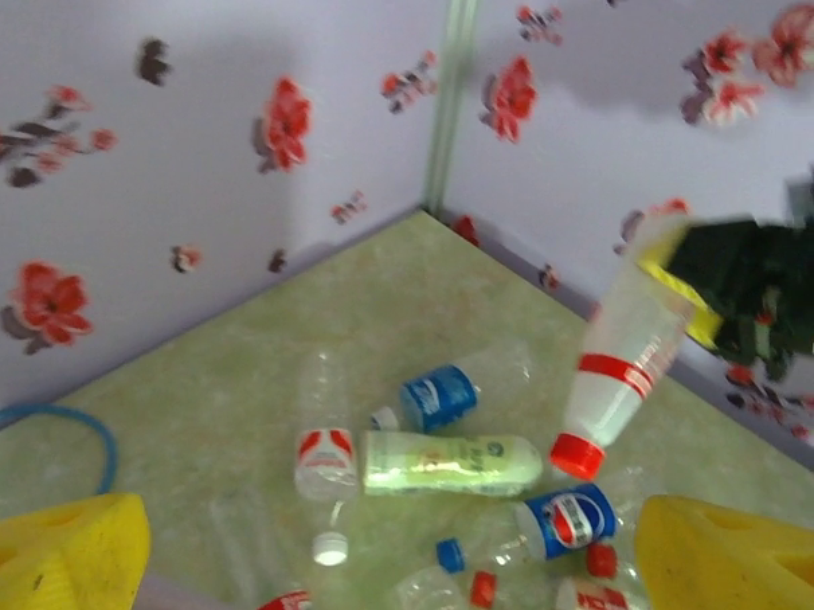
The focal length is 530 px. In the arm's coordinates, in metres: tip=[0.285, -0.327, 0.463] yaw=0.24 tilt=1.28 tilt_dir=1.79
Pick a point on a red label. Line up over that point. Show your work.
Red label: pixel (597, 363)
Where the gripper would land: below the image
Error right in the image ≈ 0.141 m
Error up in the image ≈ 0.169 m
Image right, in the arm's axes = (cos(yaw), sin(yaw)) = (cos(0.24), sin(0.24)) = (0.971, 0.238)
Image up, in the arm's axes = (-sin(yaw), cos(yaw)) = (-0.238, 0.971)
Move = error right × image right + error up × image up = 0.141 × (0.971, 0.238) + 0.169 × (-0.238, 0.971) = (0.097, 0.198) m
Target = tip + move = (0.285, -0.327) + (0.097, 0.198) = (0.382, -0.129) m
Distance to move = √(0.097² + 0.198²) = 0.220 m
Lined up before the move (within 0.02 m)? 0.220 ≥ 0.02, so no
